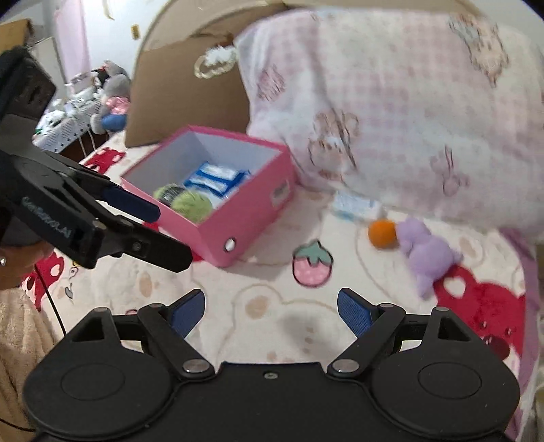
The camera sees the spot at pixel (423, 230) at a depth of 317 millimeters.
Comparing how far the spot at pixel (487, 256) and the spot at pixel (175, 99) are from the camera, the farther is the spot at pixel (175, 99).
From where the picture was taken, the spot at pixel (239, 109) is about 555 millimeters away.
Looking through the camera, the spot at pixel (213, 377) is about 53 millimeters away.
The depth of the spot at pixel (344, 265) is 353 millimeters.
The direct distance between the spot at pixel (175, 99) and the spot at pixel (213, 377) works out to 767 millimeters.
